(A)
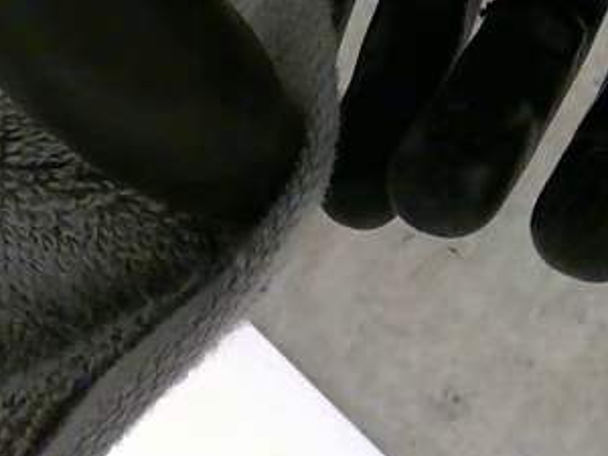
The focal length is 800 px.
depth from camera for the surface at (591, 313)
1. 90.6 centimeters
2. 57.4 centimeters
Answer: 2.
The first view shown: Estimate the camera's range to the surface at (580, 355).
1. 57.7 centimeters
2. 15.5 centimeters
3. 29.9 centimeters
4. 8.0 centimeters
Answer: 1.
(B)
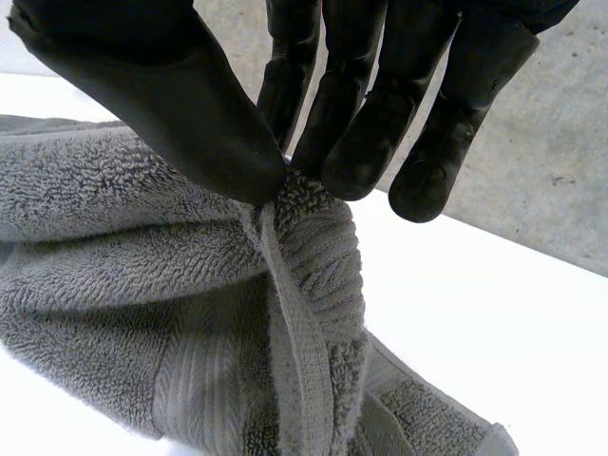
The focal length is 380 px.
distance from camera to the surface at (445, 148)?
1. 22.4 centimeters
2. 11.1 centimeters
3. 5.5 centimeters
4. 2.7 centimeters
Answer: 2.
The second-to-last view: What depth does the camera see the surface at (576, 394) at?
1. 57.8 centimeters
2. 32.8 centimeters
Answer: 1.
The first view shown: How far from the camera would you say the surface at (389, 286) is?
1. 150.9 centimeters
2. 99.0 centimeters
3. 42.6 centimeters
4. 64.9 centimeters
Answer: 4.
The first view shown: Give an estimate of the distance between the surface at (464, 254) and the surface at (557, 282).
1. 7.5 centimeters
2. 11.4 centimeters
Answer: 1.
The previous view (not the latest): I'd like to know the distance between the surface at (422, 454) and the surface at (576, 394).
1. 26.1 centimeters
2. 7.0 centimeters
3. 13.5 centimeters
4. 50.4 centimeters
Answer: 3.
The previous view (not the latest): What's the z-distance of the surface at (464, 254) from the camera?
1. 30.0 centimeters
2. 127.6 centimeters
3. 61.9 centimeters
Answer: 3.
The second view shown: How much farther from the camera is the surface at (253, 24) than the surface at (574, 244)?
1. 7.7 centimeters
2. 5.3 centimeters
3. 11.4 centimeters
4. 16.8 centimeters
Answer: 3.
